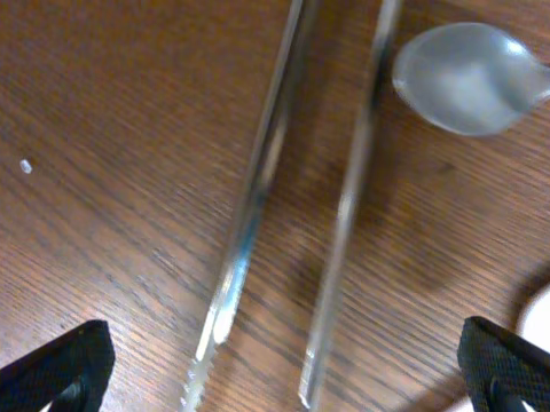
What's the distance from my viewpoint to point (526, 335) (centimetres)?
11 centimeters
What's the distance from my viewpoint to point (154, 219) (centimetres)?
13 centimeters
What's the distance from my viewpoint to point (384, 42) (centimetres)?
11 centimeters
What's the distance from my viewpoint to point (269, 37) (centimetres)?
12 centimeters
